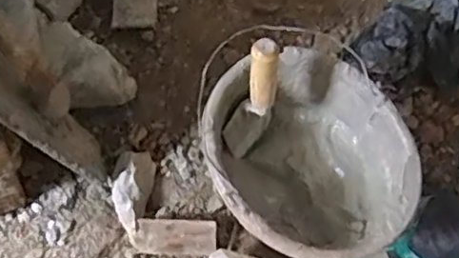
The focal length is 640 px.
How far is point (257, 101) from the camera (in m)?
0.821
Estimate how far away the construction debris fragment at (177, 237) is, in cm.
92.9
